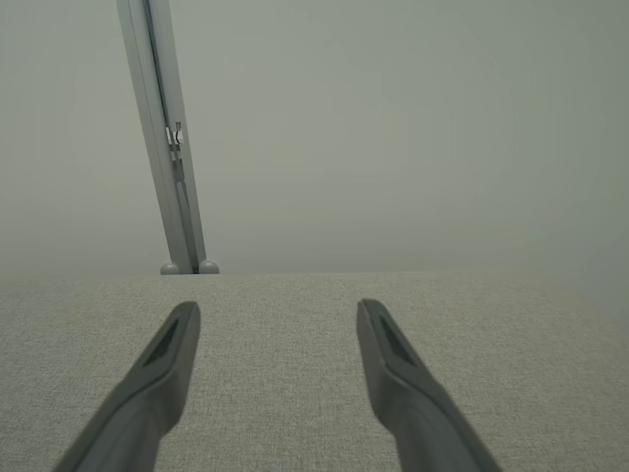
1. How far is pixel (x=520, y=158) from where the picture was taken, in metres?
0.69 metres.
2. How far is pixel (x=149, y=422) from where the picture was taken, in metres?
0.07 metres.
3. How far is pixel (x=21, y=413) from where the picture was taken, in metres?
0.25 metres.
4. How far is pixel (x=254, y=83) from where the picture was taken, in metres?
0.64 metres.
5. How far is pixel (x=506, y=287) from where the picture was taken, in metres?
0.45 metres.
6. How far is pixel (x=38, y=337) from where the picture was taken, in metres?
0.33 metres.
